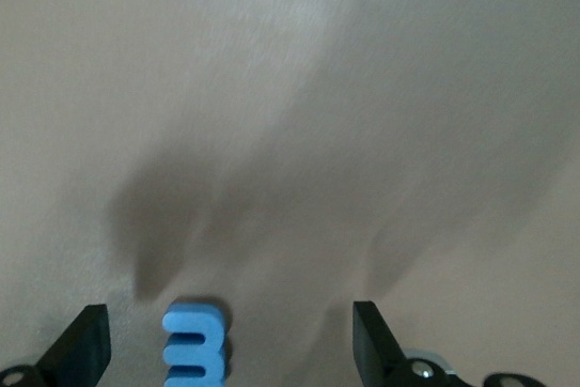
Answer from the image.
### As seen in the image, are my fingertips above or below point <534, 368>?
above

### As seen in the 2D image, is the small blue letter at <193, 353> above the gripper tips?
no

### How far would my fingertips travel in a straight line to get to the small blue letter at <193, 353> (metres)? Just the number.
0.023

